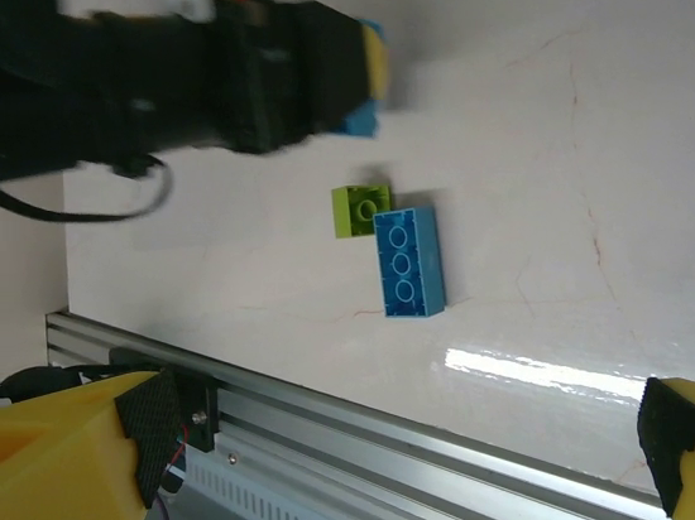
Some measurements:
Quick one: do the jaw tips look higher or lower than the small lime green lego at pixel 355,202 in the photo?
Lower.
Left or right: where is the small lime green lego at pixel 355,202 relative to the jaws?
Left.
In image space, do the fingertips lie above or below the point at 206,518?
Above.
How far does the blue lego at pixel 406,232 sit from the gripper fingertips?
20.1 centimeters.
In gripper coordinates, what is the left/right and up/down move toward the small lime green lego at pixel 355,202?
Left by 3.2 centimeters; down by 5.7 centimeters.
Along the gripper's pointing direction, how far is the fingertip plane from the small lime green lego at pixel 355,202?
21.3 centimeters.
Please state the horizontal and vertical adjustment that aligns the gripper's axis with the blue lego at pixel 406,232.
Left by 0.1 centimeters; down by 6.6 centimeters.
